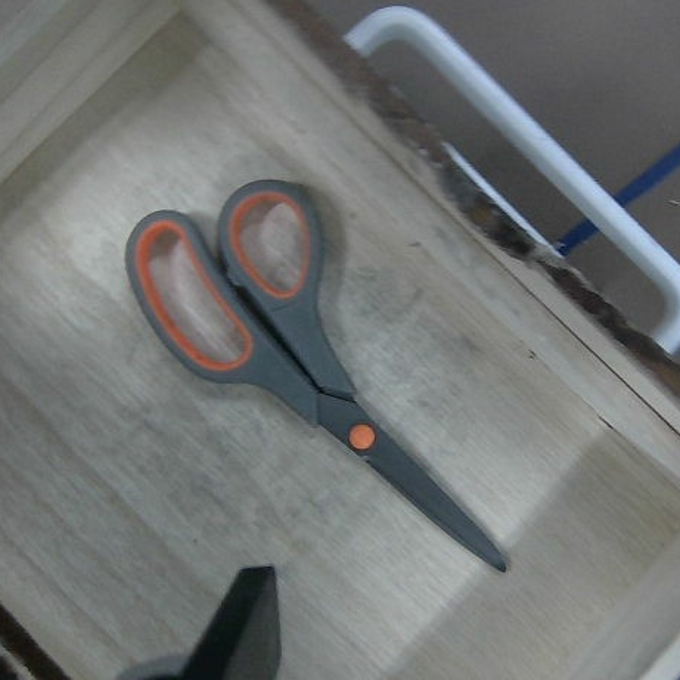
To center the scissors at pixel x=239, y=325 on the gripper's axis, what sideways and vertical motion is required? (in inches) 3.4 inches left and 1.9 inches up
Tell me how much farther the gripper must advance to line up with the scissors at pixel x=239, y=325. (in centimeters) roughly 11.2 centimeters
